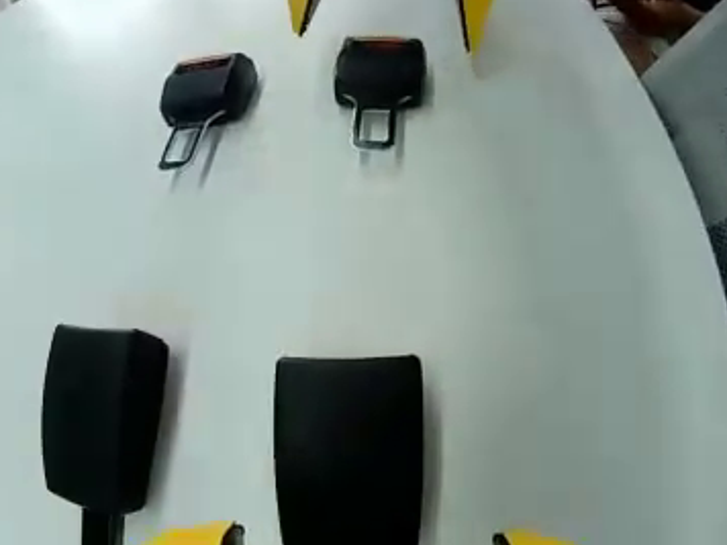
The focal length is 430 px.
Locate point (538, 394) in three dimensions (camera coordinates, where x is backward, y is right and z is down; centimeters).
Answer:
(-16.2, 7.2, 4.9)

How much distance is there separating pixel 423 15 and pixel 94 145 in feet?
0.82

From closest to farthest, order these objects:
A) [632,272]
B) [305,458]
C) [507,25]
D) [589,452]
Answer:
[305,458] < [589,452] < [632,272] < [507,25]

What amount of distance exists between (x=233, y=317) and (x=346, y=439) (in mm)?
82

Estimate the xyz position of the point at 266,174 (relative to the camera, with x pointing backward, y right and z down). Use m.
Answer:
(-0.218, -0.050, -0.052)

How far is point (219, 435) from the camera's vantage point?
6.35 inches

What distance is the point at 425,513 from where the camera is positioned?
144mm

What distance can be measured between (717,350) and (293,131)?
0.26 metres

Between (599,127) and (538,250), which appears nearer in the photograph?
(538,250)

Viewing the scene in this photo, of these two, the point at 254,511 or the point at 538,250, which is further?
the point at 538,250

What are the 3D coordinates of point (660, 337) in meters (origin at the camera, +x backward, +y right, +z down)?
(-0.169, 0.141, 0.027)

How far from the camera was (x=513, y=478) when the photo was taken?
0.15 meters

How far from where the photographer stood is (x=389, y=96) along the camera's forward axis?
0.718ft

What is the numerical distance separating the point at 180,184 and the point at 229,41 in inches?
5.51

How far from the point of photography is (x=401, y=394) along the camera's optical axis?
13.6 cm

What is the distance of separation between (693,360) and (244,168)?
9.85 inches

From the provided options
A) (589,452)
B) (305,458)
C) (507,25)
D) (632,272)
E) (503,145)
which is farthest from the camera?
(507,25)

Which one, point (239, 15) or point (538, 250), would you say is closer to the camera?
point (538, 250)

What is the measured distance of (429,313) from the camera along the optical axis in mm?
180

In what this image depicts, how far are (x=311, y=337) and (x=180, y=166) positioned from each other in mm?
127

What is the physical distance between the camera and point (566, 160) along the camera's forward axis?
0.21 meters

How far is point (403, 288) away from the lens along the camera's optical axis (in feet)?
0.61

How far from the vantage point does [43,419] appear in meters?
0.14
